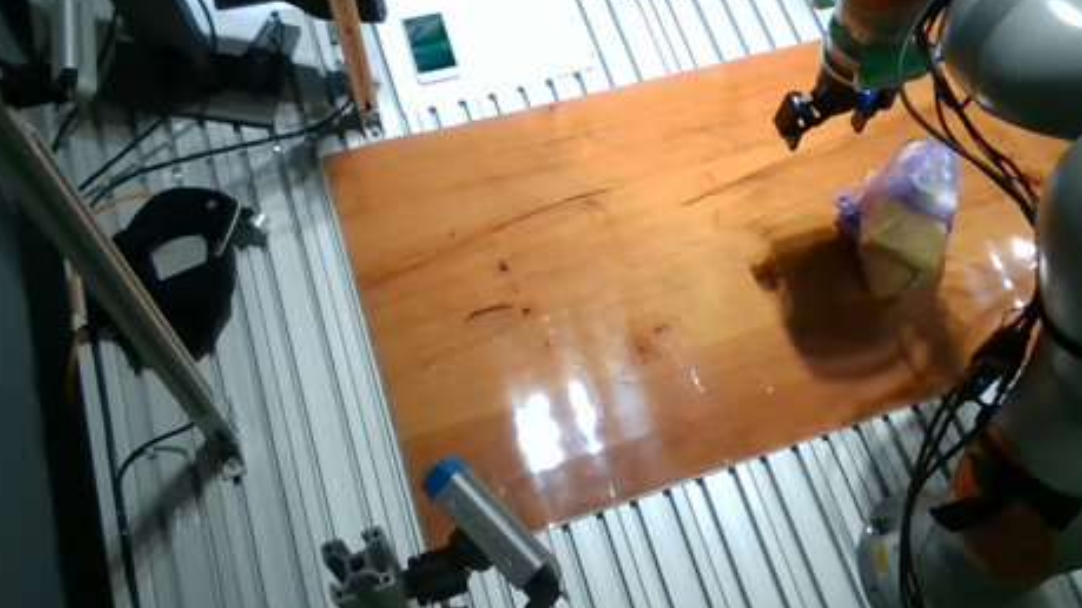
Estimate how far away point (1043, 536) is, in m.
0.941
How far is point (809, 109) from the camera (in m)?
1.279
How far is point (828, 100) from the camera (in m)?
1.249
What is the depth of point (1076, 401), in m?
0.871
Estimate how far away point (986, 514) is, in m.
0.958
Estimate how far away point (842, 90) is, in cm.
121.0
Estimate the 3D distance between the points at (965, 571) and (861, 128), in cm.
57.2
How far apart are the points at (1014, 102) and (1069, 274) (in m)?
0.169
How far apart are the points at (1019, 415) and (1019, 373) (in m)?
0.039
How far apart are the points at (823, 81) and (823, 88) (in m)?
0.009
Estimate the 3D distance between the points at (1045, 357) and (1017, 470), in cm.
11.1
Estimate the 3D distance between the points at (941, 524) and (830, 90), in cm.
49.8
